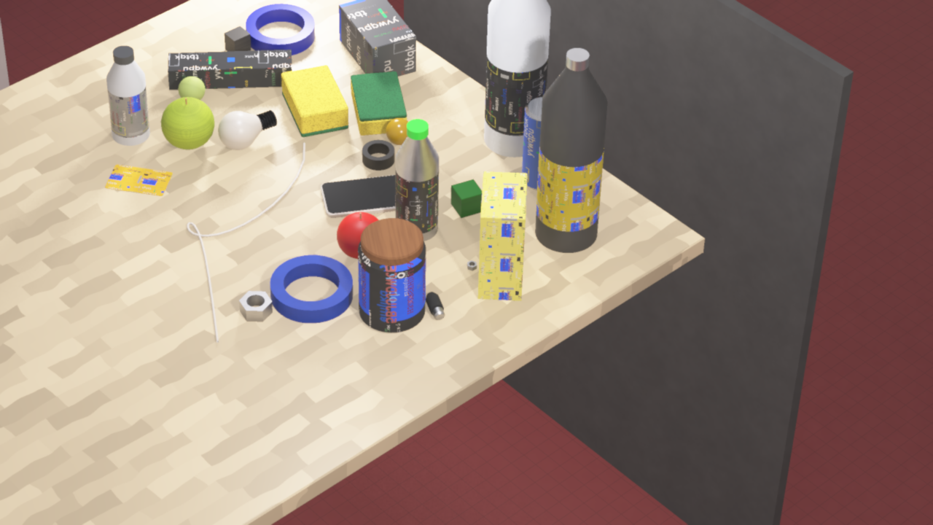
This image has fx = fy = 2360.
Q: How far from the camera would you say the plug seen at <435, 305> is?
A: 3.18 m.
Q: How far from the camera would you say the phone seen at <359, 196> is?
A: 3.36 m.
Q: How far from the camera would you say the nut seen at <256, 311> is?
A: 3.16 m.
